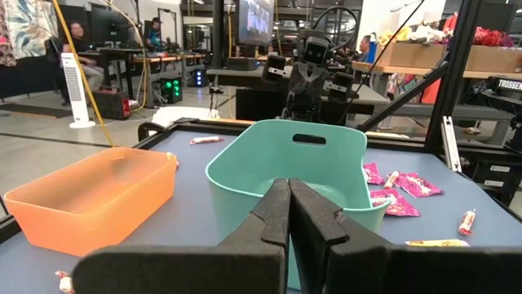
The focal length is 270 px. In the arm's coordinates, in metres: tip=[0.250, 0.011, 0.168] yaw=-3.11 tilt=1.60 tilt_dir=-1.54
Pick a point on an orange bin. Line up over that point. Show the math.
Orange bin: pixel (71, 216)
Spot straight below the gripper: below the picture
Error right in the picture ≈ -0.210 m
Error up in the picture ≈ 0.145 m
Picture right, in the arm's axes = (cos(yaw), sin(yaw)) = (cos(-3.11), sin(-3.11)) = (-1.000, -0.032)
Picture up, in the arm's axes = (-sin(yaw), cos(yaw)) = (0.032, -1.000)
Move = error right × picture right + error up × picture up = -0.210 × (-1.000, -0.032) + 0.145 × (0.032, -1.000) = (0.215, -0.138) m
Target = tip + move = (0.250, 0.011) + (0.215, -0.138) = (0.465, -0.127) m
Distance to move = √(0.215² + (-0.138)²) = 0.255 m
Lined up already (within 0.02 m)? 0.255 ≥ 0.02, so no
